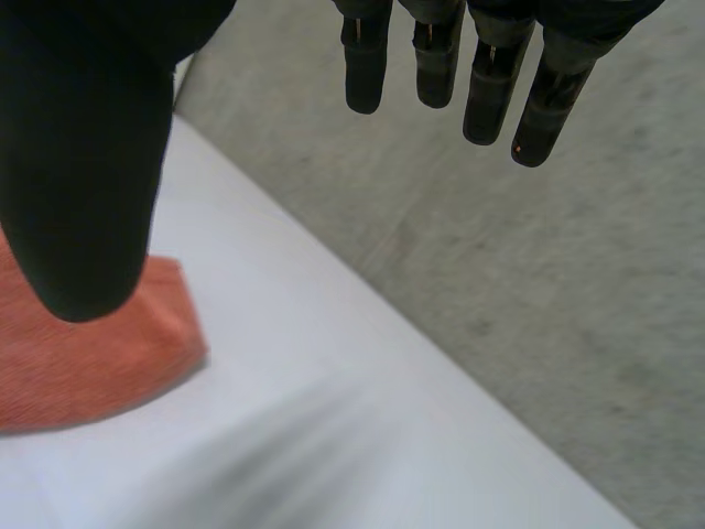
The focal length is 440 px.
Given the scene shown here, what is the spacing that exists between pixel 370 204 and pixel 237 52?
428 mm

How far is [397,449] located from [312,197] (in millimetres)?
479

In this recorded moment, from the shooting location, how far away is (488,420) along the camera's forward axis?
586 millimetres

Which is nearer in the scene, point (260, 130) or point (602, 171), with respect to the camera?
point (602, 171)

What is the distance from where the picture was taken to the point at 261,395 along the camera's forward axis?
403mm

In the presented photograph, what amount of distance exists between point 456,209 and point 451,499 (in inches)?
15.78

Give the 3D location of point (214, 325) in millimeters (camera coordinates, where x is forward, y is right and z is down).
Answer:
(446, -138, 67)

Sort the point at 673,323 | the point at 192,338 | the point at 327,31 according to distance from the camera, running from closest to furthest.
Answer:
the point at 192,338 → the point at 673,323 → the point at 327,31

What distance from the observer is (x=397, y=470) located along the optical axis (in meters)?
0.414

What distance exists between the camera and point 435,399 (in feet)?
1.819

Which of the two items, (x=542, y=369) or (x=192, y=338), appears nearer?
(x=192, y=338)

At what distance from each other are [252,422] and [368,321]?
287 millimetres

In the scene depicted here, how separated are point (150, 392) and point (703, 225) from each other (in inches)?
24.63

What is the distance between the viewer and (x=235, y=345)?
1.438 feet

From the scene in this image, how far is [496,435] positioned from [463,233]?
288mm

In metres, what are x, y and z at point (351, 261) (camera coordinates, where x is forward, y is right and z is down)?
(0.756, 0.006, 0.001)

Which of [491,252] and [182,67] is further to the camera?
[182,67]

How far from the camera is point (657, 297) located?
54.3 cm

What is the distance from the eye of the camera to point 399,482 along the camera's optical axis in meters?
0.402

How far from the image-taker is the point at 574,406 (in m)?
0.599

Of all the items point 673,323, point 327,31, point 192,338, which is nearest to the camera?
point 192,338

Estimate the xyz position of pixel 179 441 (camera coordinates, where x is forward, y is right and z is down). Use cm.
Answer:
(32.3, -12.7, 13.5)

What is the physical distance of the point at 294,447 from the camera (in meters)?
0.373
